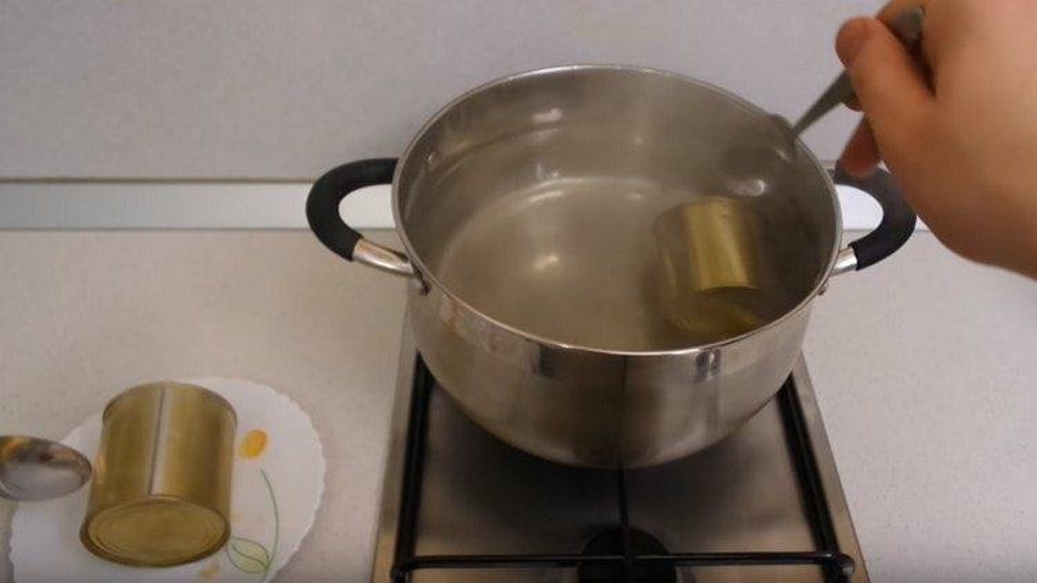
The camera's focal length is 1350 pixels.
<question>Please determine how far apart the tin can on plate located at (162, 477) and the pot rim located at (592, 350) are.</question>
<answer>9.2 inches</answer>
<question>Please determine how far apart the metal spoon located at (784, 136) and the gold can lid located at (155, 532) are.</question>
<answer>15.8 inches</answer>
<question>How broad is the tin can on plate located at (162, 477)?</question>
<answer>2.8 inches</answer>
